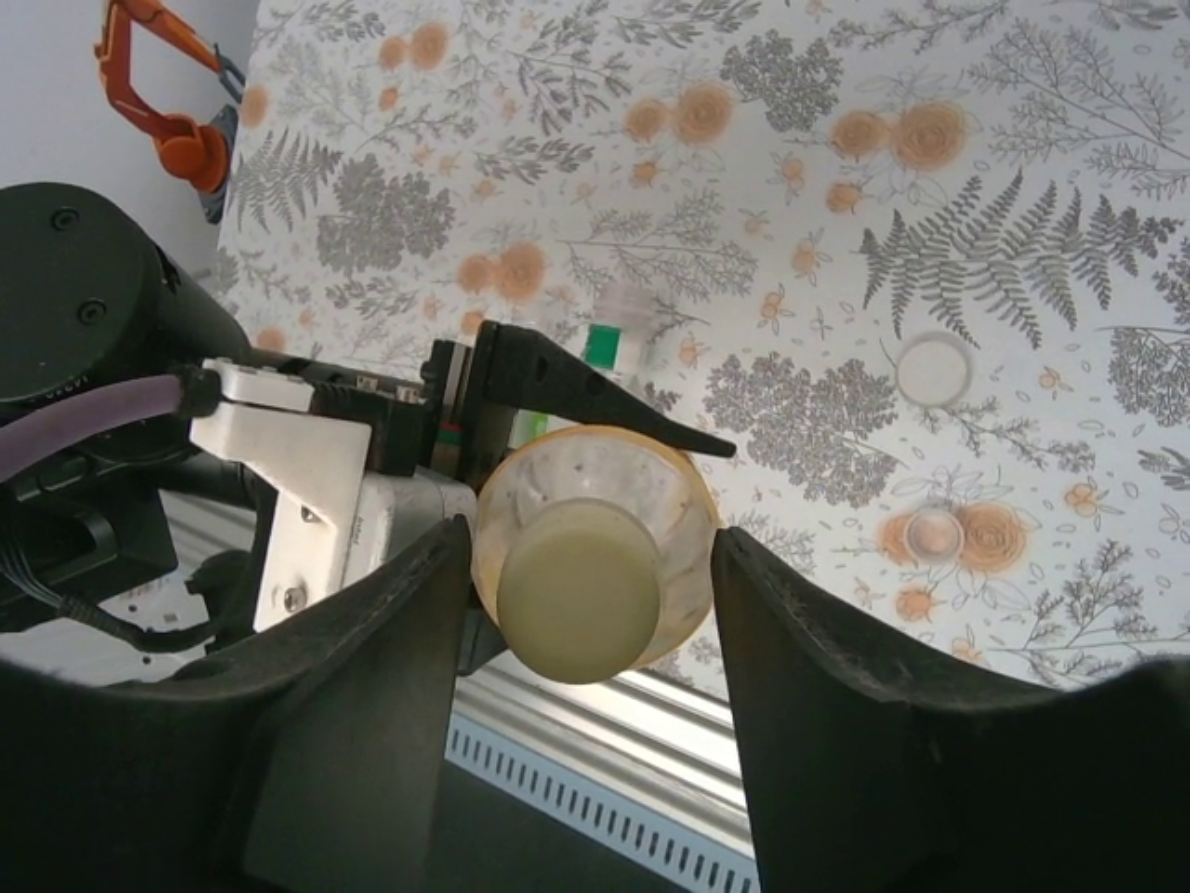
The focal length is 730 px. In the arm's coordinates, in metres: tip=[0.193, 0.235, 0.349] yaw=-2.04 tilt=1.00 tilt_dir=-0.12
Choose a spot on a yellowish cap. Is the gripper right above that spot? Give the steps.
Yellowish cap: pixel (581, 607)
Spot straight below the gripper: (590, 537)
Offset right in the picture ≈ 0.009 m
Offset up in the picture ≈ -0.010 m
Picture right, in the arm's axes = (cos(yaw), sin(yaw)) = (cos(-2.04), sin(-2.04)) = (-0.452, -0.892)
Picture up, in the arm's axes = (-sin(yaw), cos(yaw)) = (0.892, -0.452)
Move = offset right × picture right + offset up × picture up = 0.009 × (-0.452, -0.892) + (-0.010) × (0.892, -0.452) = (-0.013, -0.004) m
Goal = tip + move = (0.193, 0.235) + (-0.013, -0.004) = (0.180, 0.231) m
Distance to move = √((-0.013)² + (-0.004)²) = 0.014 m
Lined up (within 0.02 m)? 0.014 < 0.02, so yes
